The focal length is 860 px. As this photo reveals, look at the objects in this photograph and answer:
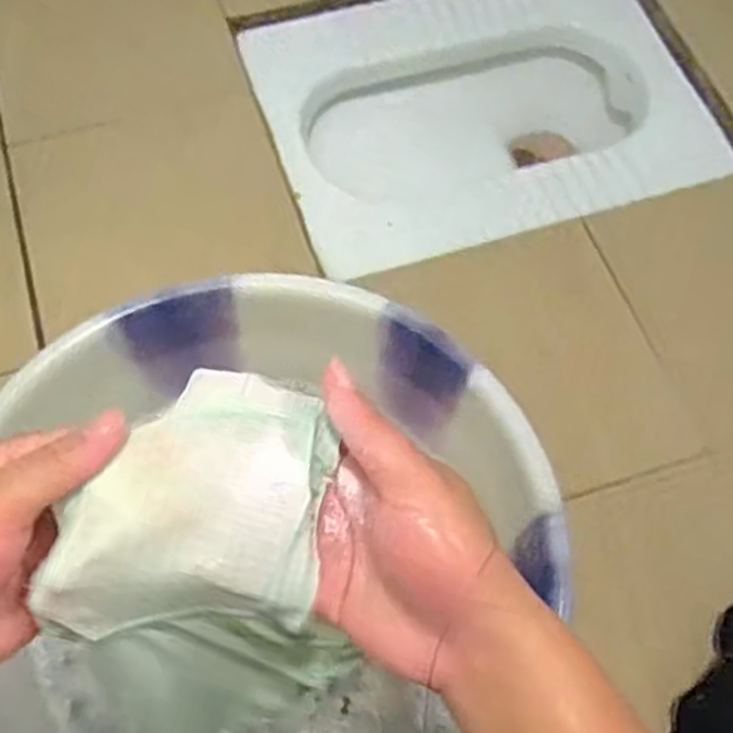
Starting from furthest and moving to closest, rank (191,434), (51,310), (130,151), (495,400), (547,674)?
(130,151), (51,310), (495,400), (191,434), (547,674)

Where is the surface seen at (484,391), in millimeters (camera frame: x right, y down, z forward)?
(92, 19, 676)

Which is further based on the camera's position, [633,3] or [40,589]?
[633,3]

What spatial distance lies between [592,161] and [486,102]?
0.232m

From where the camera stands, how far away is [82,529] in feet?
0.937

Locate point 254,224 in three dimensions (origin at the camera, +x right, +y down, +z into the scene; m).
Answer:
(-0.123, -0.156, 0.943)

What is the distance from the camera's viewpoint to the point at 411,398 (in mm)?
697

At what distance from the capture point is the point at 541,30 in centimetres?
103.2

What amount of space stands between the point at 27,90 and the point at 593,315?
27.29 inches

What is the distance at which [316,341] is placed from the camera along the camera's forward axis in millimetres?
709

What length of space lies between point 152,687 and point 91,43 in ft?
2.895

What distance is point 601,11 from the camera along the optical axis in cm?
104.3

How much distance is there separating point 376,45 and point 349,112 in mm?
107

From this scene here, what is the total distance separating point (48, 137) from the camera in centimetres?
97.9

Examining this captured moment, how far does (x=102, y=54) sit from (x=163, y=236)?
0.267m

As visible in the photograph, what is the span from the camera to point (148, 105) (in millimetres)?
1005

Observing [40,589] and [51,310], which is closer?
[40,589]

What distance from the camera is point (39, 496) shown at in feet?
0.918

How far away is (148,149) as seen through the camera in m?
0.984

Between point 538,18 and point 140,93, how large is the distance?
489 mm

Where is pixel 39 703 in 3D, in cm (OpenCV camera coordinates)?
(-25.8, 26.6, 67.2)

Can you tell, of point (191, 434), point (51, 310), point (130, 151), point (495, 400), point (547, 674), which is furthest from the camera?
point (130, 151)

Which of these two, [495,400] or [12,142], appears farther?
[12,142]
